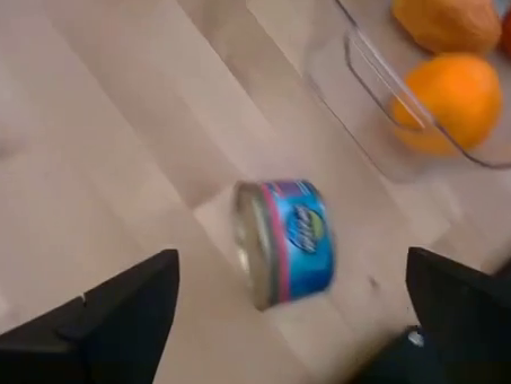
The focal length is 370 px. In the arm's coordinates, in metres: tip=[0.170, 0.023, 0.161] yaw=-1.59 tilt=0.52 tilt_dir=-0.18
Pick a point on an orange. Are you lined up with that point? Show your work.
Orange: pixel (447, 99)
Going straight down, the gripper lands at: (265, 261)
Gap right in the picture ≈ 0.135 m
Gap up in the picture ≈ 0.115 m
Picture right, in the arm's axes = (cos(yaw), sin(yaw)) = (cos(-1.59), sin(-1.59)) = (-0.019, -1.000)
Picture up, in the arm's axes = (-sin(yaw), cos(yaw)) = (1.000, -0.019)
Move = gap right · picture right + gap up · picture up = 0.135 · (-0.019, -1.000) + 0.115 · (1.000, -0.019) = (0.112, -0.137) m
New position = tip + move = (0.170, 0.023) + (0.112, -0.137) = (0.282, -0.114) m
Distance to move = √(0.112² + (-0.137)²) = 0.177 m
Lined up (within 0.02 m)? 0.177 ≥ 0.02, so no
